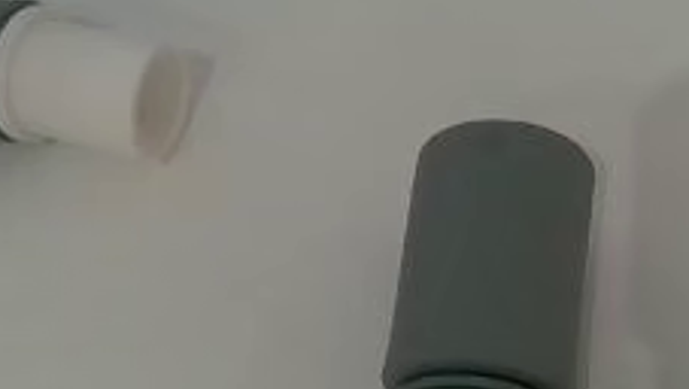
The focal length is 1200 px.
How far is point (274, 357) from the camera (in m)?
0.188
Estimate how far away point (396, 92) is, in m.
0.202
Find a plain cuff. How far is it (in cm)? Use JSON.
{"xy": [499, 259], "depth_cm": 17.1}
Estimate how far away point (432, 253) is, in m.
0.174
